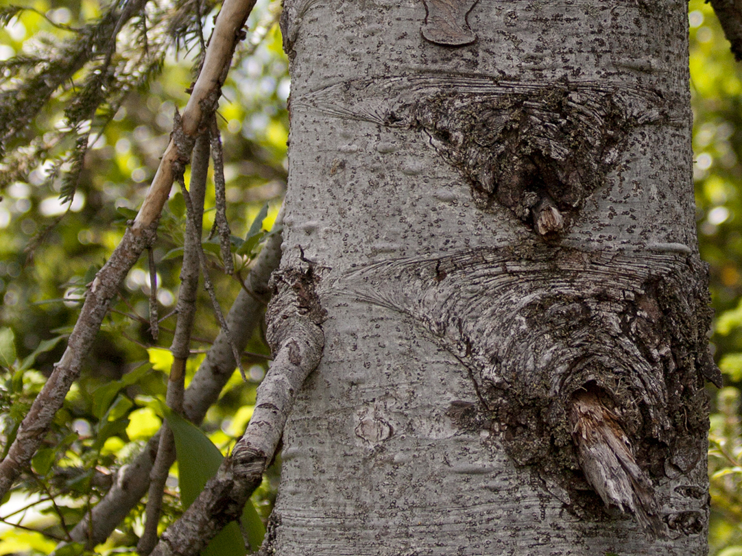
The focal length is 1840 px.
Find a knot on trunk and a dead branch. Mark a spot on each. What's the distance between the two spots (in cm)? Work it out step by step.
Knot on trunk: at (577, 361), depth ≈ 96.2 cm
Dead branch: at (198, 519), depth ≈ 102.3 cm
Difference across the image ≈ 22.9 cm
Depth difference = 102.3 - 96.2 = 6.1 cm
Total distance = √(difference across the image² + depth difference²) = √(22.9² + 6.1²) = 23.7 cm
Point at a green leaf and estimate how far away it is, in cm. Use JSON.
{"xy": [231, 535], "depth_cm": 114.7}
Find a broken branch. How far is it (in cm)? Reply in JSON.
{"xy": [122, 484], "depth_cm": 122.6}
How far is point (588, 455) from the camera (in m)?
0.937
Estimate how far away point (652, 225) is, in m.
1.016
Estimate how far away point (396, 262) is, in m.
0.988
